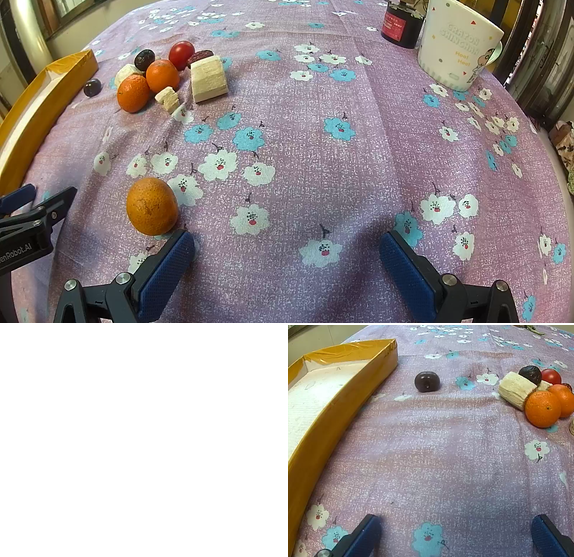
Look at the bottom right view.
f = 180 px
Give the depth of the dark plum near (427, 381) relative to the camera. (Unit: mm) 190
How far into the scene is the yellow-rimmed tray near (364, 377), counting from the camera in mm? 181
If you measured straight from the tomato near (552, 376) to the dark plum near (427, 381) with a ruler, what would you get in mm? 145
